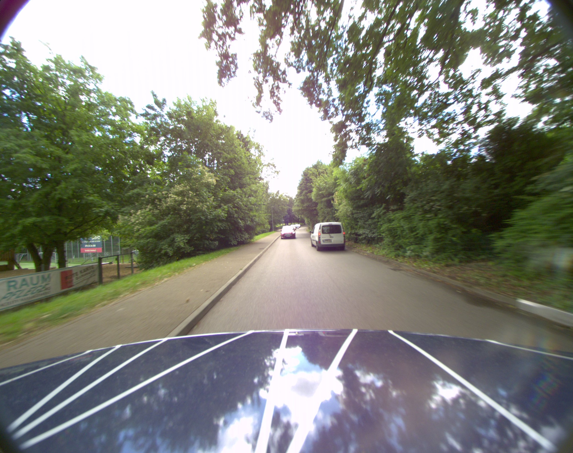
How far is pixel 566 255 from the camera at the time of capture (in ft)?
10.2

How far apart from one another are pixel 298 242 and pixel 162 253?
40.9 ft

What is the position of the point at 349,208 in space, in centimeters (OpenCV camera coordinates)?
(378, -125, 1234)

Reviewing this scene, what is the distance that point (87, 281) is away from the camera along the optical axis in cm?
1181

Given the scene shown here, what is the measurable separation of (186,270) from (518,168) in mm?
11369

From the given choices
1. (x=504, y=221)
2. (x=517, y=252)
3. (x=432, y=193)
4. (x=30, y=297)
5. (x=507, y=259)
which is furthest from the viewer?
(x=30, y=297)

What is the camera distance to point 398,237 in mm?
8215

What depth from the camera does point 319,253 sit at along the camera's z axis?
1168 centimetres

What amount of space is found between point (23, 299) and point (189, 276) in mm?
8670

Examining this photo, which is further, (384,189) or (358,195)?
(358,195)

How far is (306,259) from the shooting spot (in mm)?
10224

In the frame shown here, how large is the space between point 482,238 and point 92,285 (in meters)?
19.4

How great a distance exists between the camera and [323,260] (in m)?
9.63

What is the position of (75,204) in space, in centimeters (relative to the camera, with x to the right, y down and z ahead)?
(-1338, -151, 1272)

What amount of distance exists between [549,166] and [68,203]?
771 inches

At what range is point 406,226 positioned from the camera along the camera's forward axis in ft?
24.3

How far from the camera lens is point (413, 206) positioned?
23.3 feet

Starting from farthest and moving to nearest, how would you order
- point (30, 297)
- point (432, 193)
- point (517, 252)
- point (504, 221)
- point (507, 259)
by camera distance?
1. point (30, 297)
2. point (504, 221)
3. point (432, 193)
4. point (507, 259)
5. point (517, 252)

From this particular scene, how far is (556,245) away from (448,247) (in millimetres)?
2922

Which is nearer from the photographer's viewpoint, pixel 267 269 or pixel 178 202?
pixel 267 269

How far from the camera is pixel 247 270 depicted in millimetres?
7457

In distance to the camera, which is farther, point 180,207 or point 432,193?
point 180,207

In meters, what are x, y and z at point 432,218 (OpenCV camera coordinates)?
(4.62, -0.31, 6.43)
